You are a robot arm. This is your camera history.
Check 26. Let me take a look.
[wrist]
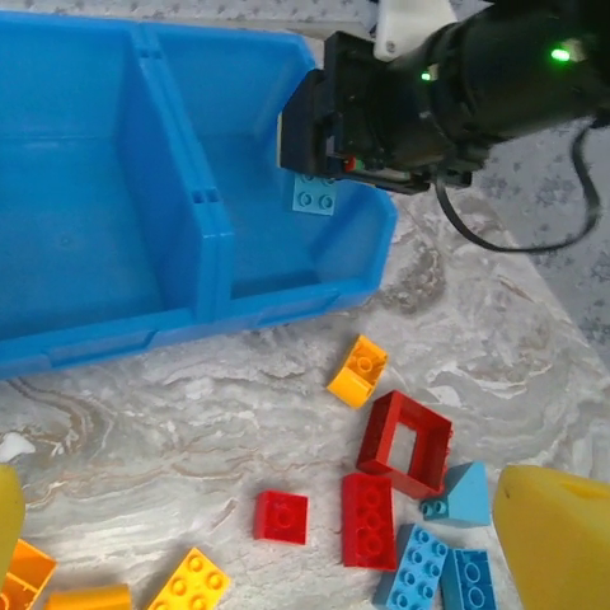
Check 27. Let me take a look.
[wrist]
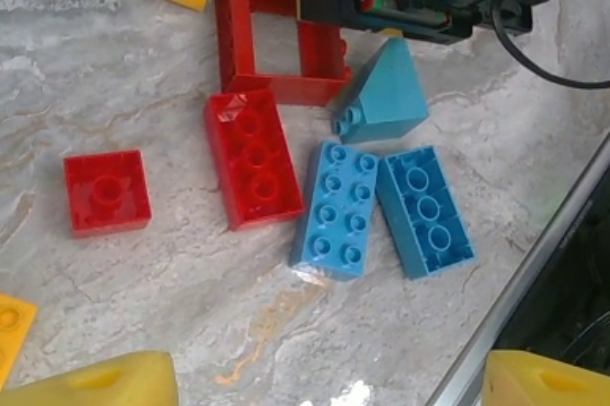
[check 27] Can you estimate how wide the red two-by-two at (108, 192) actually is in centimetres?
3.1

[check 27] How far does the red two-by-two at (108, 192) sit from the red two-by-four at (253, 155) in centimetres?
6.9

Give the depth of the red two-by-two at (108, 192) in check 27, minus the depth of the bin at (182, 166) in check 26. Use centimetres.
-7.4

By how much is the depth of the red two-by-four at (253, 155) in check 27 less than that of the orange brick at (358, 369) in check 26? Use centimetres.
11.9

